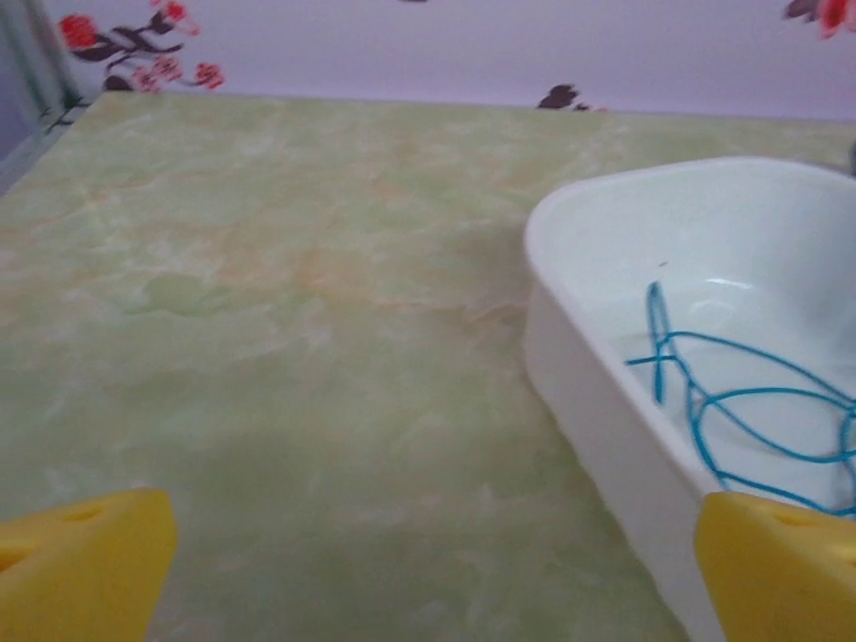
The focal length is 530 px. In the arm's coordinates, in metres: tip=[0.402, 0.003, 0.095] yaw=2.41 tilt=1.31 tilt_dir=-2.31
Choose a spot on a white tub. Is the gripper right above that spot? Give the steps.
White tub: at (746, 240)
Going straight down, the gripper lands at: (417, 623)
Error right in the picture ≈ 0.146 m
Error up in the picture ≈ 0.155 m
Picture right, in the arm's axes = (cos(yaw), sin(yaw)) = (cos(2.41), sin(2.41)) = (-0.744, 0.668)
Picture up, in the arm's axes = (-sin(yaw), cos(yaw)) = (-0.668, -0.744)
Move = error right · picture right + error up · picture up = 0.146 · (-0.744, 0.668) + 0.155 · (-0.668, -0.744) = (-0.212, -0.018) m
New position = tip + move = (0.402, 0.003) + (-0.212, -0.018) = (0.190, -0.015) m
Distance to move = √((-0.212)² + (-0.018)²) = 0.213 m
Lined up (within 0.02 m)? 0.213 ≥ 0.02, so no
